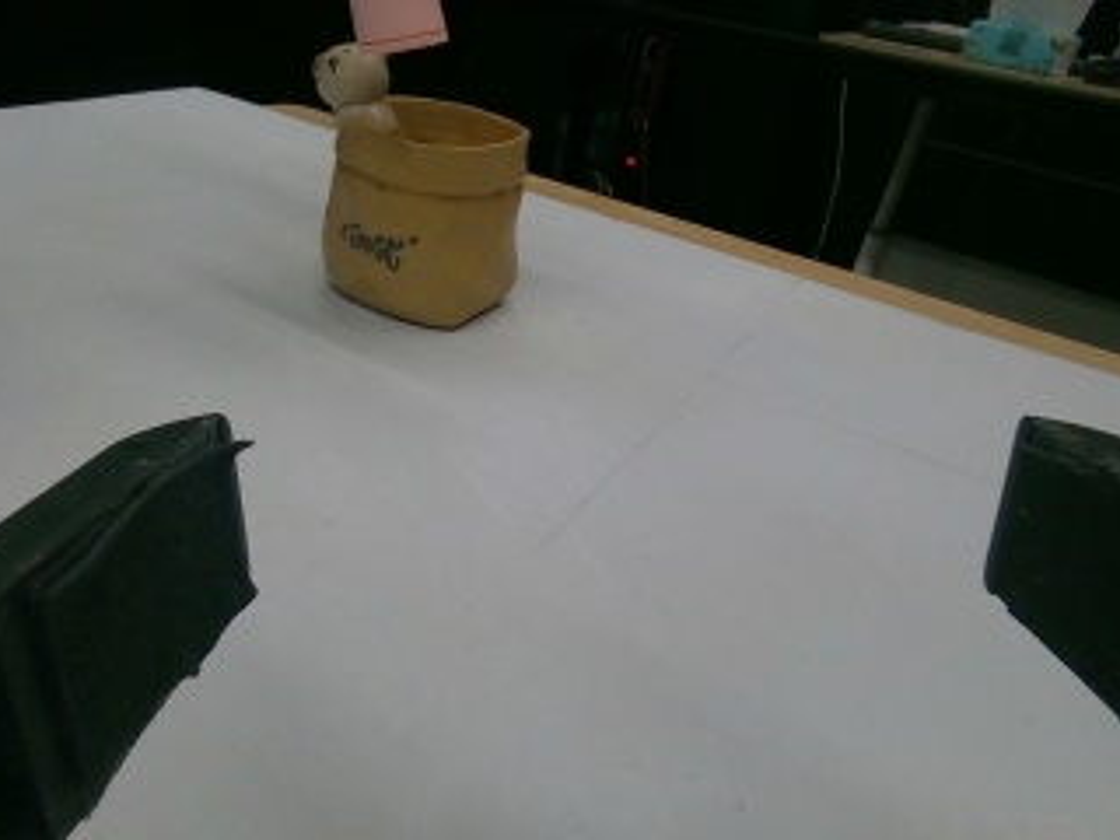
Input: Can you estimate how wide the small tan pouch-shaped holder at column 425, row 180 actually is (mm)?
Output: 74
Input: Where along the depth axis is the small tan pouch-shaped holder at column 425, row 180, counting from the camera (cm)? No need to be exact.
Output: 28
